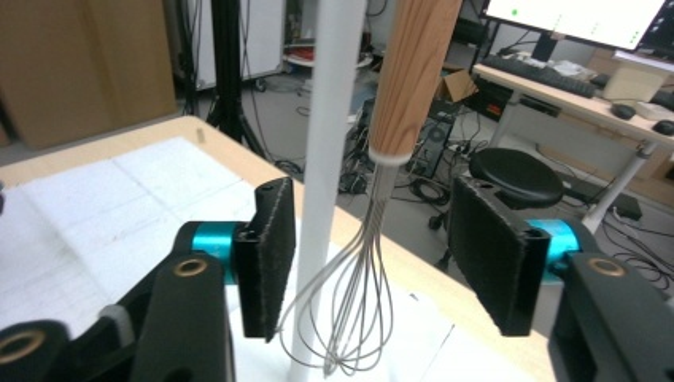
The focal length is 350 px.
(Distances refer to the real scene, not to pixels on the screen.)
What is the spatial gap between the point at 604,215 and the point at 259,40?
229.8 cm

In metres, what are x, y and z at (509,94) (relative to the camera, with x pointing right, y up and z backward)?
(1.237, 0.685, -2.459)

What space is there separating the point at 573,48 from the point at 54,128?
2.579 m

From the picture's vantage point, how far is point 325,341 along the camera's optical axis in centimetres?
36.3

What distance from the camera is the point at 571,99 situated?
4.100 ft

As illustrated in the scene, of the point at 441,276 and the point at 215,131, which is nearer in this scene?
the point at 441,276

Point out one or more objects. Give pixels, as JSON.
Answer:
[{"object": "wooden handle", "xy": [414, 72]}]

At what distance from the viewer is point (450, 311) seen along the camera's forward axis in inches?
16.94

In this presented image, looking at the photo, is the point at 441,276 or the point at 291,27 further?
the point at 291,27

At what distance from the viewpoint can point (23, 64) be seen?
1369 mm

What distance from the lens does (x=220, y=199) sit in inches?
21.50

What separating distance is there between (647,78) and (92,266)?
166.4cm

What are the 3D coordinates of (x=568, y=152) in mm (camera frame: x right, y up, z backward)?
(1134, 188, -1679)

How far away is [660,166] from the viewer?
1.846 metres

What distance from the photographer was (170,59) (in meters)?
2.012

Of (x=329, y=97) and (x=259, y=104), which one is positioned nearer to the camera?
(x=329, y=97)

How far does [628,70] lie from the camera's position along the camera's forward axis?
1.220m

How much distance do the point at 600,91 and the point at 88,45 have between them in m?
2.159
